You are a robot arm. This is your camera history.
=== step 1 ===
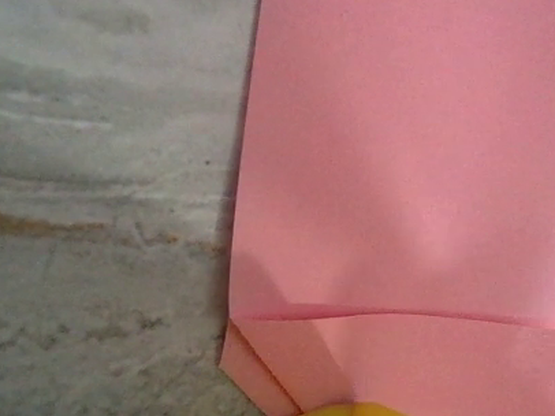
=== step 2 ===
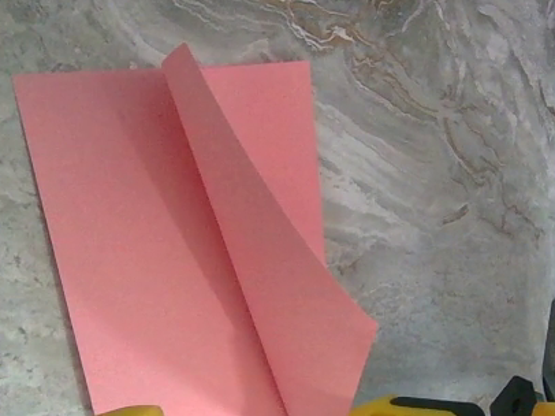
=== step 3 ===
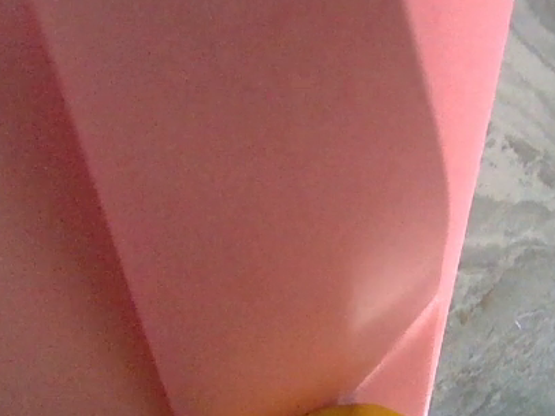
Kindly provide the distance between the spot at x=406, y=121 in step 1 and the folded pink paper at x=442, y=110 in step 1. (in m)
That's roughly 0.008 m.
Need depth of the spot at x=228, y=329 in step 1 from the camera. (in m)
It's roughly 0.073 m from the lens.
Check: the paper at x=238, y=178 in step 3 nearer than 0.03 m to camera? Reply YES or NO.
NO
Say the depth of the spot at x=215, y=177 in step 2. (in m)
Maybe 0.155 m.
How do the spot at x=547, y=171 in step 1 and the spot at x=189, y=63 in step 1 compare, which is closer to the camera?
The spot at x=189, y=63 in step 1 is in front.
